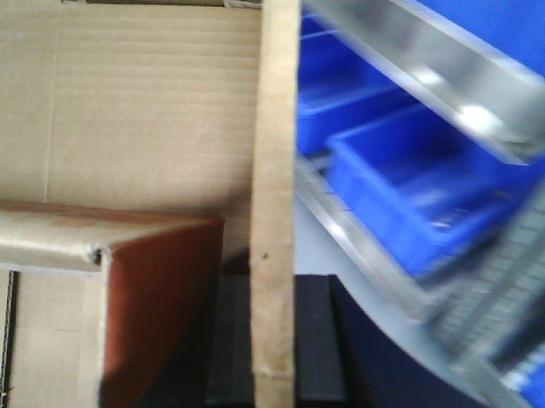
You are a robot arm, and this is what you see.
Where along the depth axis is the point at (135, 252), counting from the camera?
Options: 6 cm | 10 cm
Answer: 10 cm
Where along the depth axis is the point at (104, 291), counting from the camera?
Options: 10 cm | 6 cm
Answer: 10 cm
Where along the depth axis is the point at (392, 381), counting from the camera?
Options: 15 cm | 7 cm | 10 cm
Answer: 7 cm
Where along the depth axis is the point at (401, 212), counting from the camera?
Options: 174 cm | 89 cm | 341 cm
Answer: 89 cm
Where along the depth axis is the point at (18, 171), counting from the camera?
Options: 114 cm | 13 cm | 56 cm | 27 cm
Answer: 27 cm
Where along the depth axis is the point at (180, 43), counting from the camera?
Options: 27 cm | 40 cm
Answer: 27 cm
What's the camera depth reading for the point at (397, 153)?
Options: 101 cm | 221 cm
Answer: 101 cm
